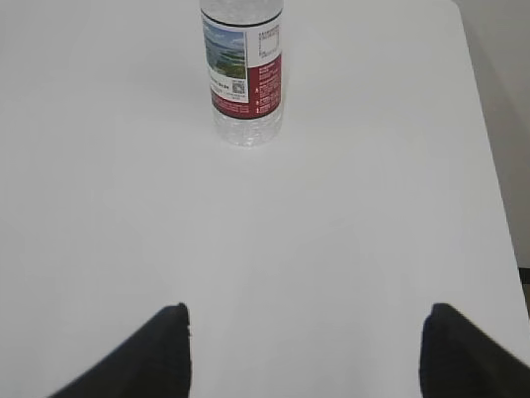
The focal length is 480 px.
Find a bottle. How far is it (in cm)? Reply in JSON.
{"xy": [242, 39], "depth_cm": 36.4}
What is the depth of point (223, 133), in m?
0.453
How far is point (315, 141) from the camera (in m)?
0.468
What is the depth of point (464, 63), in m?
0.562
